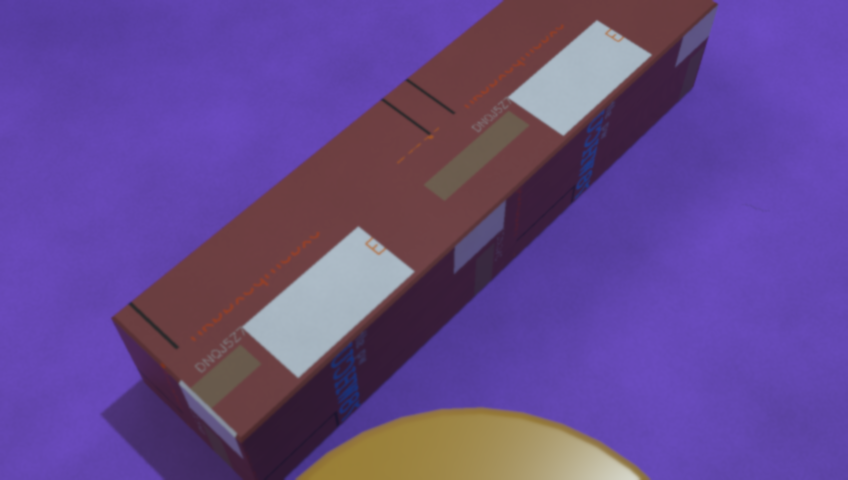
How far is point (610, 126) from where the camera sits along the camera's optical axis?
1.029 ft

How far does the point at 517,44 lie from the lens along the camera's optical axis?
1.028ft

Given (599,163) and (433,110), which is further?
(599,163)

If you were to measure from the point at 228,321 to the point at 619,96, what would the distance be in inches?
4.93

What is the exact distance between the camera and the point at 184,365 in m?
0.26

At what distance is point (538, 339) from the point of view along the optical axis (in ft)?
1.00

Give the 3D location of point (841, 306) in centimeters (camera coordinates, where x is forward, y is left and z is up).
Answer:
(31.0, -11.9, -1.9)

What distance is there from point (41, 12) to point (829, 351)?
0.28 m

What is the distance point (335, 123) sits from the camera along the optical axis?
34.7cm

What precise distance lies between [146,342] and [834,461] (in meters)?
0.18

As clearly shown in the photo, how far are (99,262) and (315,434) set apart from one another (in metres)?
0.09

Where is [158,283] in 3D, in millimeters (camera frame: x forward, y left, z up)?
(271, 66, -11)

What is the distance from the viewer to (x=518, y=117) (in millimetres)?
299

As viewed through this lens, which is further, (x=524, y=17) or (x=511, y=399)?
(x=524, y=17)

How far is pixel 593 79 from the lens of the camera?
306 mm

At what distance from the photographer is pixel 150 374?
0.917ft

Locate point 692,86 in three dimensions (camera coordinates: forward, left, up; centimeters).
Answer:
(35.2, -8.7, 5.0)

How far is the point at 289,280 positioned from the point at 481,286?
0.06m

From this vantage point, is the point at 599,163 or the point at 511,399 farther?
the point at 599,163

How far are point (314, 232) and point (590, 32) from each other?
103 millimetres

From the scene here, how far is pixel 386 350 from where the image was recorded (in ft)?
0.93
